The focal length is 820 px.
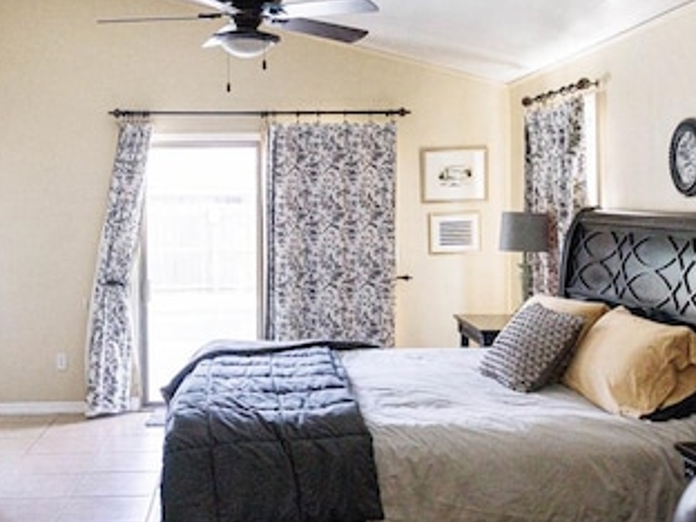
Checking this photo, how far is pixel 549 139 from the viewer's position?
5300 mm

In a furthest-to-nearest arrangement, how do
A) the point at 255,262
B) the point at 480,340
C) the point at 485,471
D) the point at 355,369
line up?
the point at 255,262, the point at 480,340, the point at 355,369, the point at 485,471

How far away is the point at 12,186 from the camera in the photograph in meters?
5.91

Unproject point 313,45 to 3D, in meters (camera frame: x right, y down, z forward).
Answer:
(-0.26, -1.62, 6.11)

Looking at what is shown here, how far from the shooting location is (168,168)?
613 centimetres

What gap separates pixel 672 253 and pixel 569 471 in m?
1.43

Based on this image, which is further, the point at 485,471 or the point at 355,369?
the point at 355,369

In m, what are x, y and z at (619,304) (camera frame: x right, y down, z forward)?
(1.37, 0.21, 4.33)

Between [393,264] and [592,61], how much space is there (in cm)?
206

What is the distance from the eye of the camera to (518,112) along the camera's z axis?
6187 millimetres

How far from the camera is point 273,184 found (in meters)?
6.05

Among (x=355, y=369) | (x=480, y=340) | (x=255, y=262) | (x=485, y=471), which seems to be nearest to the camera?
(x=485, y=471)

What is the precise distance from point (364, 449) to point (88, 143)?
3.96m

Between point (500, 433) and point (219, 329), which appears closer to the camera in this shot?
point (500, 433)

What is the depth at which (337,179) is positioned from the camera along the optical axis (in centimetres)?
609

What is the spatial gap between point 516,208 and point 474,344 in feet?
3.85

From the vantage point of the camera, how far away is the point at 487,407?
3388 millimetres

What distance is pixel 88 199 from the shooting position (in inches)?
236

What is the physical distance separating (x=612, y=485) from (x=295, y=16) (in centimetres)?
237

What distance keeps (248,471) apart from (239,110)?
377 cm

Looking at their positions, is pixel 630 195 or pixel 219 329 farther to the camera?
pixel 219 329

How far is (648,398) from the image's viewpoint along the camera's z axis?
3.28 meters

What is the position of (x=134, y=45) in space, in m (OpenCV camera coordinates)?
(-1.58, -1.60, 5.94)
